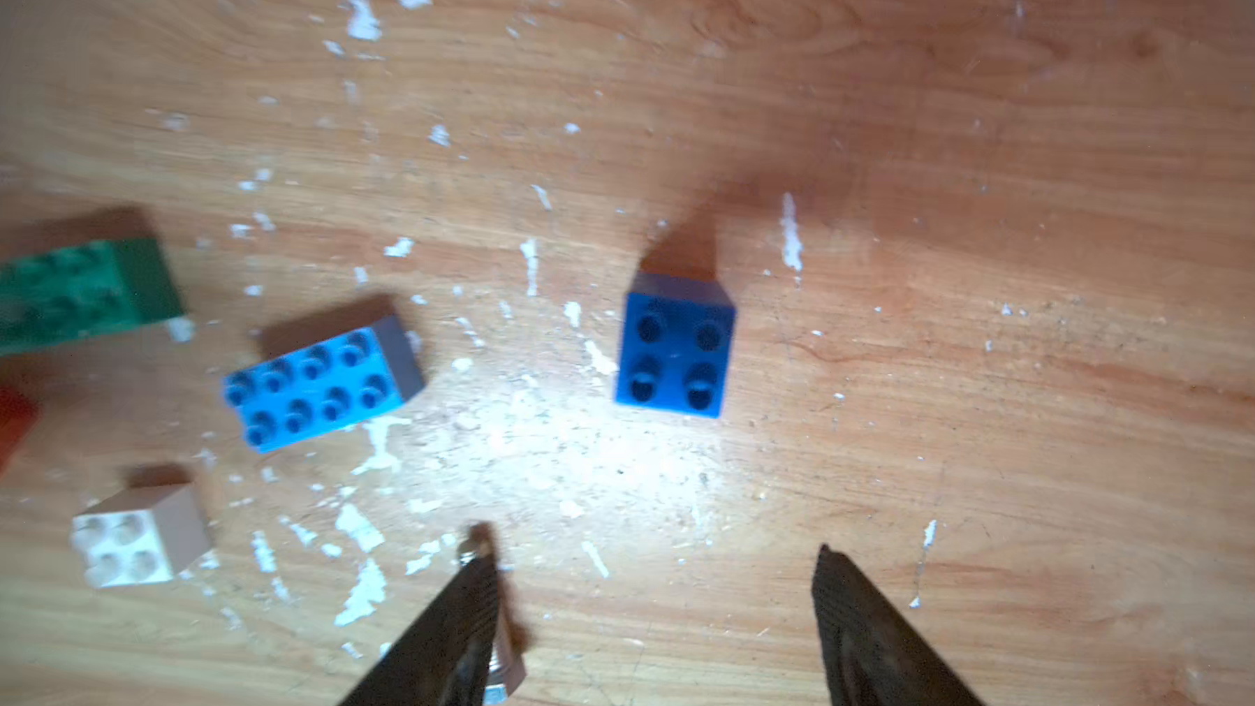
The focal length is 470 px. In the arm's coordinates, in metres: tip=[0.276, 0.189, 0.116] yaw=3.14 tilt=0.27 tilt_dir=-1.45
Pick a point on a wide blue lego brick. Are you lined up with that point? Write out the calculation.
Wide blue lego brick: pixel (351, 378)
Going straight down, the gripper lands at: (668, 391)
Offset right in the image: about -0.121 m
Offset up in the image: about 0.009 m
Image right, in the arm's axes = (cos(yaw), sin(yaw)) = (cos(3.14), sin(3.14)) = (-1.000, 0.002)
Image up, in the arm's axes = (-sin(yaw), cos(yaw)) = (-0.002, -1.000)
Move = offset right * image right + offset up * image up = -0.121 * (-1.000, 0.002) + 0.009 * (-0.002, -1.000) = (0.121, -0.009) m
New position = tip + move = (0.276, 0.189) + (0.121, -0.009) = (0.397, 0.180) m
Distance to move = sqrt(0.121^2 + (-0.009)^2) = 0.121 m
Lined up (within 0.02 m)? 0.121 >= 0.02, so no
